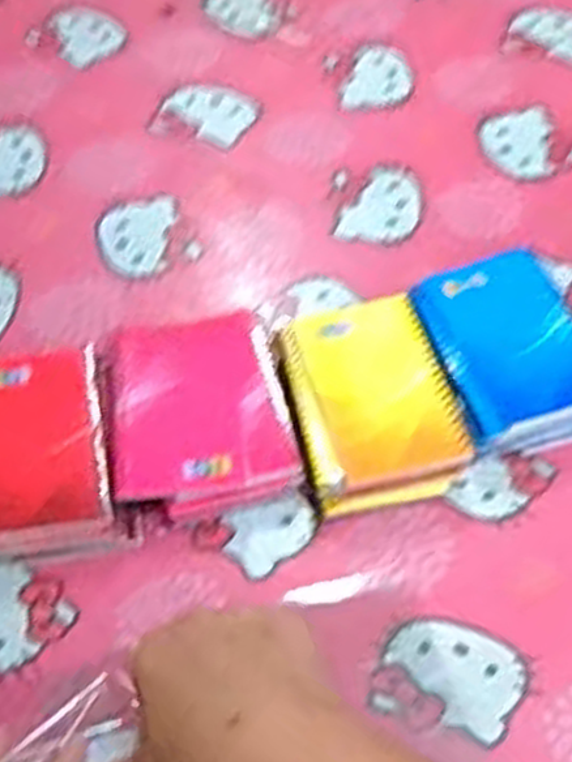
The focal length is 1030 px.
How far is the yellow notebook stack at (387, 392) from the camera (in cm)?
68.5
